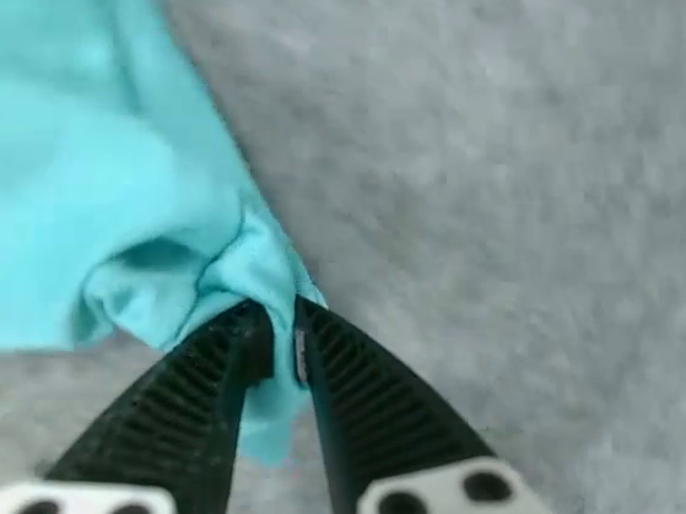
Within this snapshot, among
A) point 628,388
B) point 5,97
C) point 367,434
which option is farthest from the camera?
point 628,388

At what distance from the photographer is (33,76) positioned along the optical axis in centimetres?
12.9

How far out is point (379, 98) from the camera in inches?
6.43

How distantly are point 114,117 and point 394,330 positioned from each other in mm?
104

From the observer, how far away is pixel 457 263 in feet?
0.59

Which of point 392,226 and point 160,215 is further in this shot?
point 392,226

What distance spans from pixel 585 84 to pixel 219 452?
149 mm

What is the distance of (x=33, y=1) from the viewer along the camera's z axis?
131 mm

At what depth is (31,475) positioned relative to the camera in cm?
17.5

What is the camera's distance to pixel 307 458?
0.612 feet

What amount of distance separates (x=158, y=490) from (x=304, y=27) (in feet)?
0.41

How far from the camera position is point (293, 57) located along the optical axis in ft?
0.52

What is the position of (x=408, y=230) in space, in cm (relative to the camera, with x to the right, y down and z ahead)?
(2.0, -0.8, 17.4)

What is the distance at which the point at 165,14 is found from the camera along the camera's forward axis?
14.9cm

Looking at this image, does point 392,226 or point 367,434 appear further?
point 392,226

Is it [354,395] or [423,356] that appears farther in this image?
[423,356]

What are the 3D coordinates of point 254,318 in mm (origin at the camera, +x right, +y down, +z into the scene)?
(-19, 13, 122)

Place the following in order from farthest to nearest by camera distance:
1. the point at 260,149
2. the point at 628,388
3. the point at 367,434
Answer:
the point at 628,388 > the point at 260,149 > the point at 367,434

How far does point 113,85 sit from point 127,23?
16mm

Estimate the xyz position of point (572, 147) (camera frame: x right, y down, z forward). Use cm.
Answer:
(7.1, -3.4, 17.5)

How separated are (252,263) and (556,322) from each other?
0.11m

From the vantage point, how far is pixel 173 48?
0.14 metres
